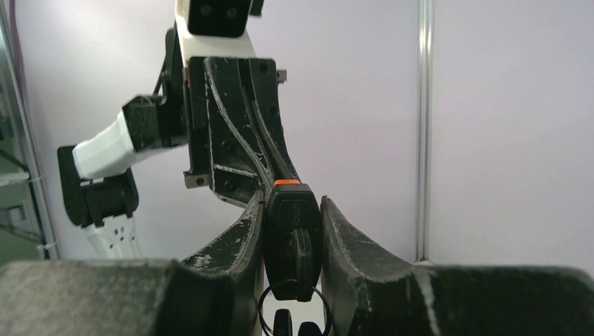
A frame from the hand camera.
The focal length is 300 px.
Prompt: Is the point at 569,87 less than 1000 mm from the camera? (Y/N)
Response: Y.

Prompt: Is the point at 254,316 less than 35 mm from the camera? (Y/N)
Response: N.

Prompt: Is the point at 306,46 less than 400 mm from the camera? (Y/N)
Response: N.

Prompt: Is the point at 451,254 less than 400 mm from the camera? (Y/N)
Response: N.

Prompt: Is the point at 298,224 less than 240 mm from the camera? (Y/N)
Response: Y.

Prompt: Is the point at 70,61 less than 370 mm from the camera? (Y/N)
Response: N.

